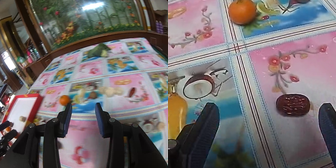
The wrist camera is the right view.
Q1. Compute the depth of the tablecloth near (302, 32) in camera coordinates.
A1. approximately 23.2 cm

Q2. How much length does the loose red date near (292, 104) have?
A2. approximately 3.1 cm

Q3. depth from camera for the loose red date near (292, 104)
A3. approximately 16.7 cm

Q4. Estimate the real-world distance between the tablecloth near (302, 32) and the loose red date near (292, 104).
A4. approximately 9.9 cm

